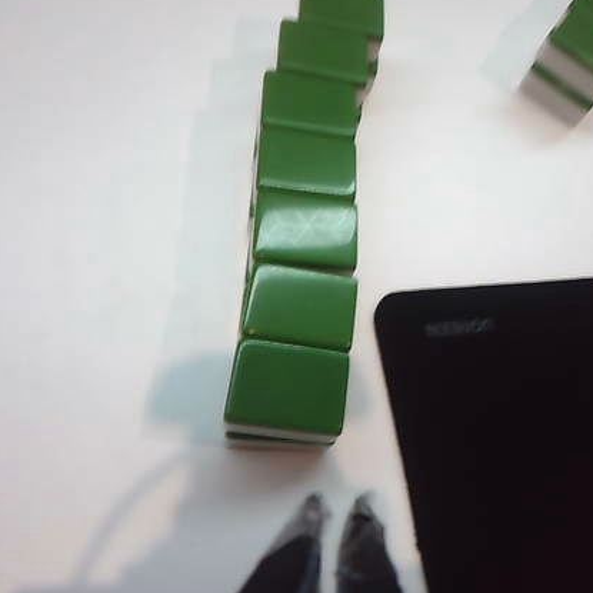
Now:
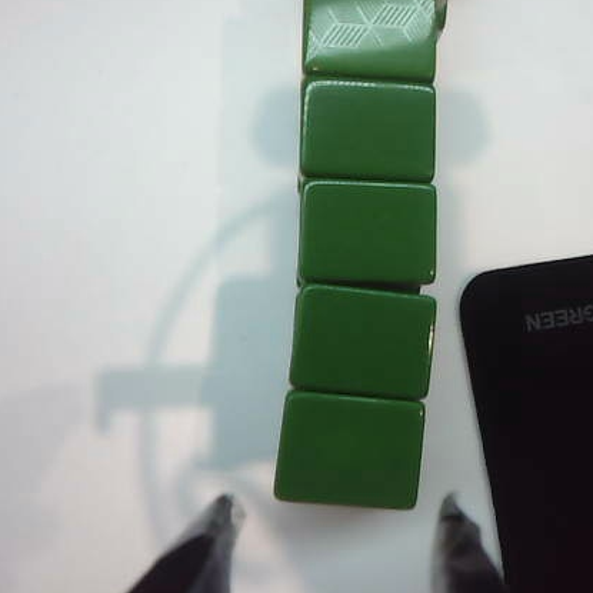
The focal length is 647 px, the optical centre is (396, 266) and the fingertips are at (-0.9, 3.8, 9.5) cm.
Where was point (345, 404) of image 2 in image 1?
[288, 351]
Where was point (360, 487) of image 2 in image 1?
[297, 415]
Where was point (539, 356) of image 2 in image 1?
[437, 356]
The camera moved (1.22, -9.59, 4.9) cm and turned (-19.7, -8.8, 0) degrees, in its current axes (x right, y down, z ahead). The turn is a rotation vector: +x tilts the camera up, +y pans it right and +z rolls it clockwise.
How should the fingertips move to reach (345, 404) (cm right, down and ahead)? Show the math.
Same point in image 1: (288, 351)
Lens distortion: small
Corrected for the turn = (288, 351) rotated by (19.7, 8.8, 0) degrees = (389, 126)
Parallax in y = 126 - 404 = -278 px
Pixels from centre = 126 - 266 = -140 px
Depth = (focal length × move down - pixels from centre × move ahead) / parallax = (647 × (-9.59) - (-140) × 4.9) / (-278) = (-6204.73 - (-686)) / (-278) = -5518.73 / (-278) = 19.9 cm
Right of the camera = (x - centre x) × depth / focal length = (345 - 396) × 19.9 / 647 = -1.6 cm
Down from the camera = (y - centre y) × depth / focal length = (404 - 266) × 19.9 / 647 = 4.2 cm
From the fingertips = (right, down, depth) - fingertips = (-1.6, 4.2, 19.9) - (-0.9, 3.8, 9.5) = (-0.7, 0.4, 10.4) cm
Between the fingers? no
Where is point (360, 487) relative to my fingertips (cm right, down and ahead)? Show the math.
Same point in image 1: (297, 415)
Lens distortion: small
Corrected for the turn = (297, 415) rotated by (19.7, 8.8, 0) degrees = (399, 189)
Parallax in y = 189 - 487 = -298 px
Pixels from centre = 189 - 266 = -77 px
Depth = (focal length × move down - pixels from centre × move ahead) / parallax = (647 × (-9.59) - (-77) × 4.9) / (-298) = (-6204.73 - (-377.3)) / (-298) = -5827.43 / (-298) = 19.6 cm
Right of the camera = (x - centre x) × depth / focal length = (360 - 396) × 19.6 / 647 = -1.1 cm
Down from the camera = (y - centre y) × depth / focal length = (487 - 266) × 19.6 / 647 = 6.7 cm
From the fingertips = (right, down, depth) - fingertips = (-1.1, 6.7, 19.6) - (-0.9, 3.8, 9.5) = (-0.2, 2.9, 10.1) cm
Between the fingers? no
